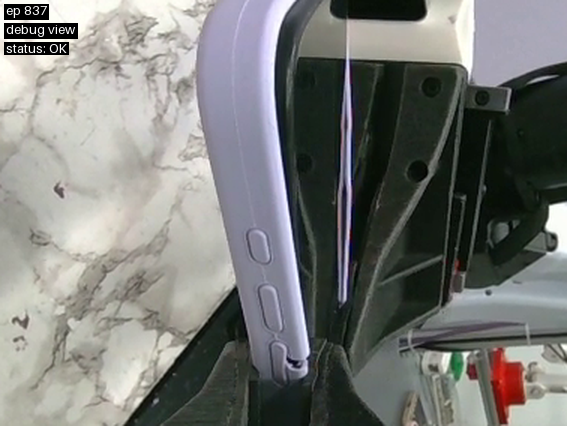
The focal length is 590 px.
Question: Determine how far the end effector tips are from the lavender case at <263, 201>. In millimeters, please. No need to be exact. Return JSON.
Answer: {"estimate_mm": 63}

